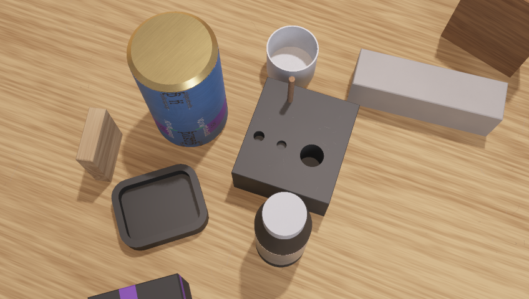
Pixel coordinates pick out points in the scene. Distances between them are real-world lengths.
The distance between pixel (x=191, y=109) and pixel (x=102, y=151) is 89 mm.
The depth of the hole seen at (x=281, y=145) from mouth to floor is 6 mm.
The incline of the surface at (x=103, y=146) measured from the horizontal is 90°.
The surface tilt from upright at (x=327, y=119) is 90°.
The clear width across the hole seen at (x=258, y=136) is 9 mm.
